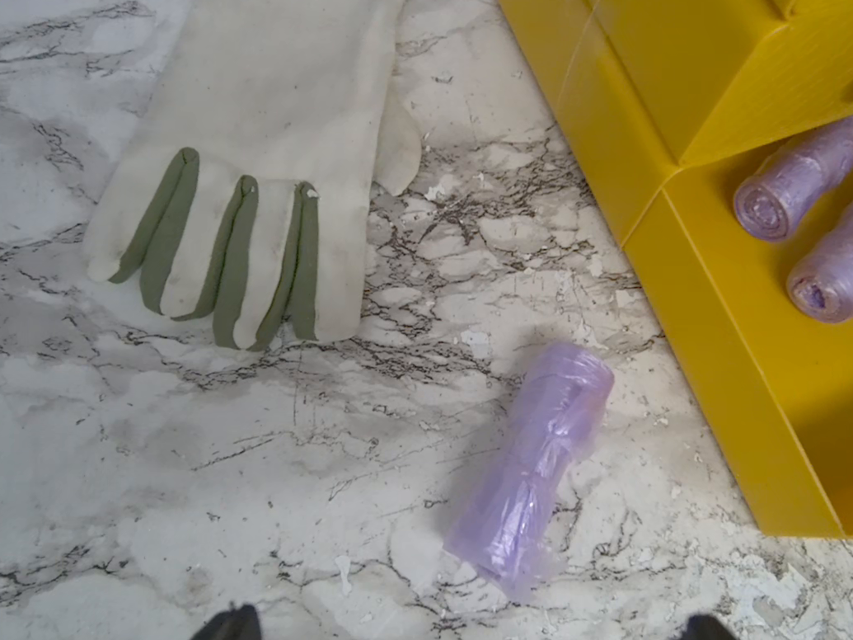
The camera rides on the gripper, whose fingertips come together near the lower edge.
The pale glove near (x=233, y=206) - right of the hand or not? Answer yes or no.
No

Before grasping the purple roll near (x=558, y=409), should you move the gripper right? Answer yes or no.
Yes

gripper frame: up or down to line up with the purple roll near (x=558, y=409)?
Down

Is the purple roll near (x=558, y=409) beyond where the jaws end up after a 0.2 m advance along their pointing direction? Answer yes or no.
No

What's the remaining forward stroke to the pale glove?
Roughly 0.232 m

